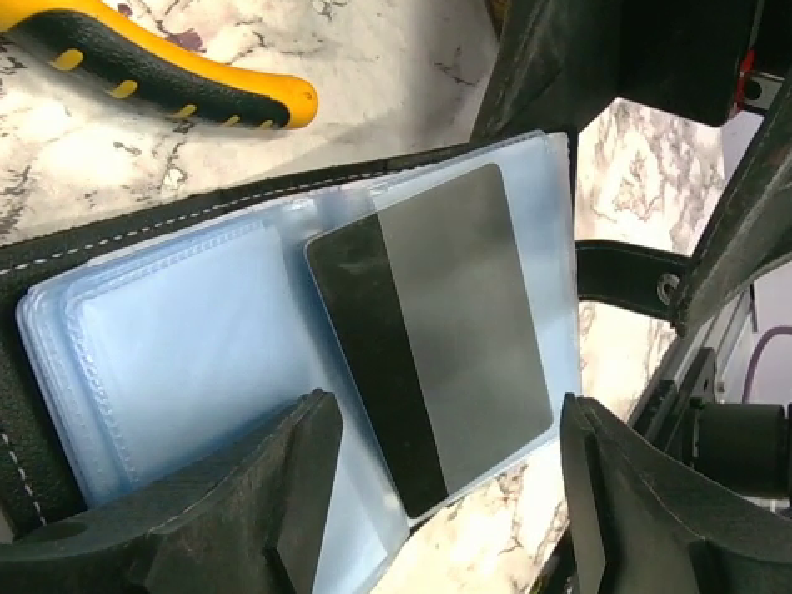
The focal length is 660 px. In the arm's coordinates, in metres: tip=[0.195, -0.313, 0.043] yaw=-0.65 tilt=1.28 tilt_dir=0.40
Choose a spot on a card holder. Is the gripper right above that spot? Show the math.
Card holder: at (4, 404)
Spot straight below the gripper: (377, 410)
Offset right in the image ≈ -0.080 m
Offset up in the image ≈ 0.002 m
Image right, in the arm's axes = (cos(yaw), sin(yaw)) = (cos(-0.65), sin(-0.65)) = (0.796, -0.605)
Image up, in the arm's axes = (-sin(yaw), cos(yaw)) = (0.605, 0.796)
Move = offset right · image right + offset up · image up = -0.080 · (0.796, -0.605) + 0.002 · (0.605, 0.796) = (-0.062, 0.050) m
Goal = tip + move = (0.195, -0.313) + (-0.062, 0.050) = (0.133, -0.263) m
Distance to move = √((-0.062)² + 0.050²) = 0.080 m
Lined up (within 0.02 m)? 0.080 ≥ 0.02, so no
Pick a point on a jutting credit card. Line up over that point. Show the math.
Jutting credit card: at (437, 321)
Spot straight below the gripper: (377, 410)
Offset right in the image ≈ 0.008 m
Offset up in the image ≈ 0.022 m
Image right, in the arm's axes = (cos(yaw), sin(yaw)) = (cos(-0.65), sin(-0.65)) = (0.796, -0.605)
Image up, in the arm's axes = (-sin(yaw), cos(yaw)) = (0.605, 0.796)
Move = offset right · image right + offset up · image up = 0.008 · (0.796, -0.605) + 0.022 · (0.605, 0.796) = (0.020, 0.013) m
Goal = tip + move = (0.195, -0.313) + (0.020, 0.013) = (0.215, -0.300) m
Distance to move = √(0.020² + 0.013²) = 0.024 m
Already lined up (within 0.02 m)? 0.024 ≥ 0.02, so no
